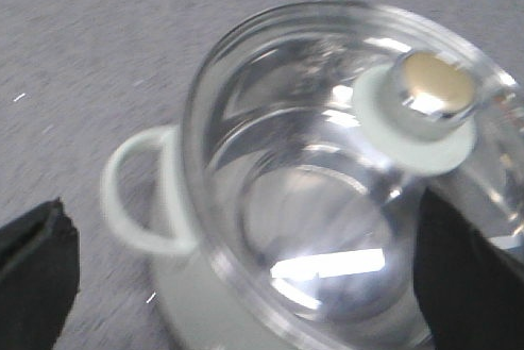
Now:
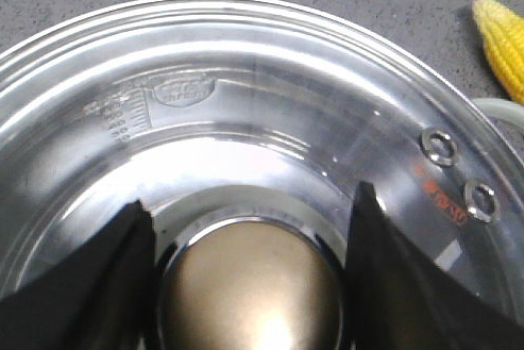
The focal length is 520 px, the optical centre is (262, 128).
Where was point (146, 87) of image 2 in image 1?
[336, 51]
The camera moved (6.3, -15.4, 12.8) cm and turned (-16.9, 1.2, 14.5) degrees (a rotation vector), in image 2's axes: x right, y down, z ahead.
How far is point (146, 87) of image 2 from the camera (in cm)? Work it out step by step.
Match in image 1: (336, 51)
Lens distortion: small
With the camera's turn undone = (336, 51) rotated by (16.9, -1.2, -14.5) degrees = (287, -133)
Shift in y = -133 - 87 = -220 px
Pixels from centre = -133 - 128 = -261 px
Depth = (focal length × move down - pixels from centre × move ahead) / shift = (520 × (-15.4) - (-261) × 12.8) / (-220) = (-8008 - (-3340.8)) / (-220) = -4667.2 / (-220) = 21.2 cm
